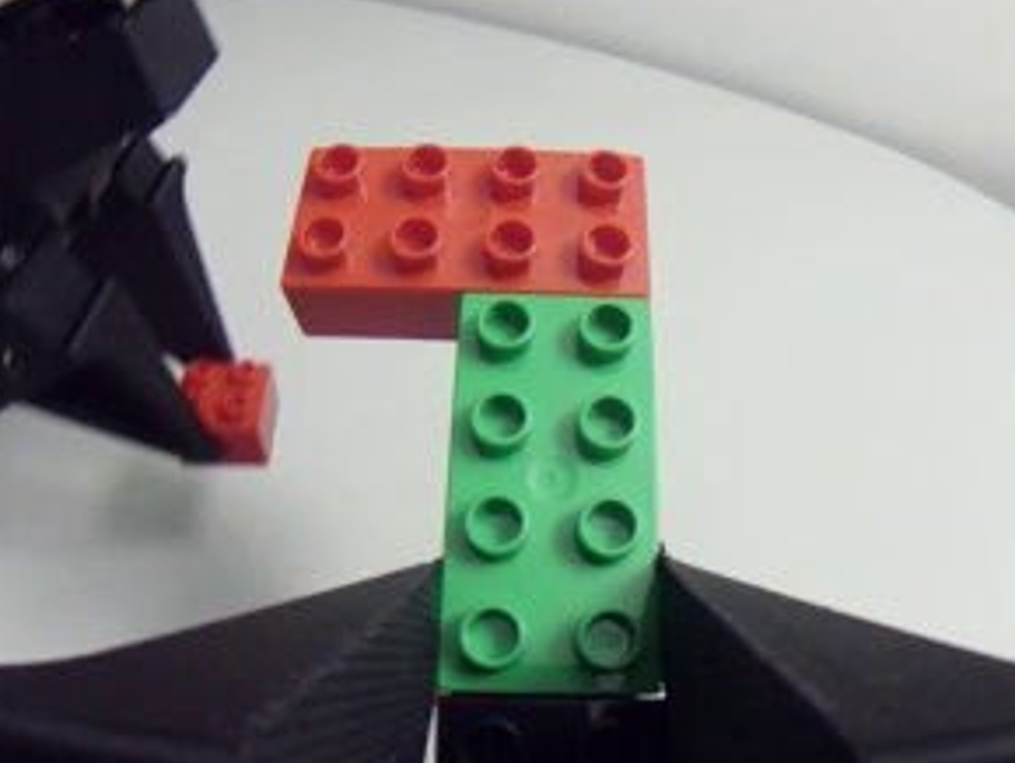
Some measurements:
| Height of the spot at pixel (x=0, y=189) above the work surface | 6.7 inches |
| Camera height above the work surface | 10.7 inches |
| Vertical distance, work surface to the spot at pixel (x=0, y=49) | 8.1 inches |
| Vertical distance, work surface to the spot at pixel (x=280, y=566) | 0.0 inches |
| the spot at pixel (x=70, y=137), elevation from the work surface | 7.2 inches |
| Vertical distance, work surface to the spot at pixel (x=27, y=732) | 8.9 inches |
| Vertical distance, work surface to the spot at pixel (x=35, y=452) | 0.0 inches |
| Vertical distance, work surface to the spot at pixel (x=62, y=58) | 8.0 inches |
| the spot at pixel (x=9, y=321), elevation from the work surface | 5.9 inches |
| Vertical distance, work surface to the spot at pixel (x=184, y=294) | 4.2 inches |
